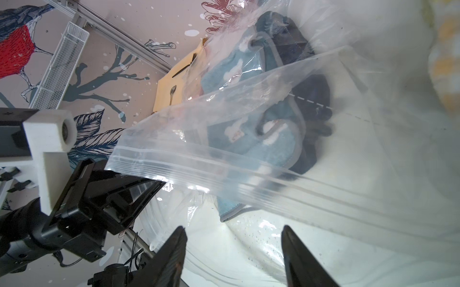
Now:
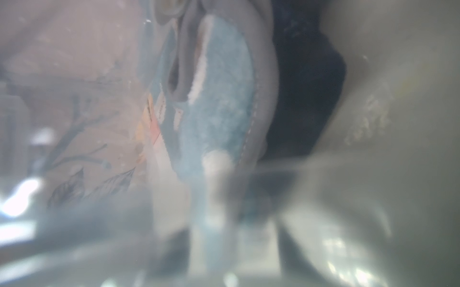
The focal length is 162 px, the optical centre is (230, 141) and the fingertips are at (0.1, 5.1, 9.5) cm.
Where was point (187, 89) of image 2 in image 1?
[264, 138]
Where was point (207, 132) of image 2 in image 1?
[269, 158]
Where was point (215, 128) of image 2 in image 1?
[273, 159]
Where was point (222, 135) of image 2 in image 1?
[274, 162]
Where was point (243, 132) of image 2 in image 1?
[281, 164]
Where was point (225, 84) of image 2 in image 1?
[283, 149]
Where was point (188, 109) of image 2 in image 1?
[262, 145]
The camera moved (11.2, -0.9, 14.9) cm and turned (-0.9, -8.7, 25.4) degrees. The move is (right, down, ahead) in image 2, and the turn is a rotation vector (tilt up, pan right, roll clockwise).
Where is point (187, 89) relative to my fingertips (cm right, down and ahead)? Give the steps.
In image 1: (264, 138)
Lens distortion: small
Corrected for the turn = (264, 138) rotated by (0.9, 8.7, -25.4) degrees = (285, 115)
Parallax in x = 285 - 187 = 98 px
Pixels from centre = 285 - 230 = 55 px
Depth = (focal length * move right - pixels from centre * move ahead) / parallax = (162 * 11.2 - 55 * 14.9) / 98 = (1814.4 - 819.5) / 98 = 994.9 / 98 = 10.2 cm
Right of the camera = (x - centre x) * depth / focal length = (187 - 230) * 10.2 / 162 = -2.7 cm
Down from the camera = (y - centre y) * depth / focal length = (89 - 141) * 10.2 / 162 = -3.3 cm
Offset = (right, down, depth) - fingertips = (-2.7, -3.3, 10.2) - (0.1, 5.1, 9.5) = (-2.8, -8.4, 0.7) cm
If I closed now, would that point be between the fingertips? no
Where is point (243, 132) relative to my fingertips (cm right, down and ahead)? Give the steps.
In image 1: (281, 164)
Lens distortion: small
Corrected for the turn = (281, 164) rotated by (0.9, 8.7, -25.4) degrees = (314, 132)
Parallax in x = 314 - 243 = 71 px
Pixels from centre = 314 - 230 = 84 px
Depth = (focal length * move right - pixels from centre * move ahead) / parallax = (162 * 11.2 - 84 * 14.9) / 71 = (1814.4 - 1251.6) / 71 = 562.8 / 71 = 7.9 cm
Right of the camera = (x - centre x) * depth / focal length = (243 - 230) * 7.9 / 162 = 0.6 cm
Down from the camera = (y - centre y) * depth / focal length = (132 - 141) * 7.9 / 162 = -0.4 cm
Offset = (right, down, depth) - fingertips = (0.6, -0.4, 7.9) - (0.1, 5.1, 9.5) = (0.5, -5.5, -1.6) cm
If I closed now, would that point be between the fingertips? no
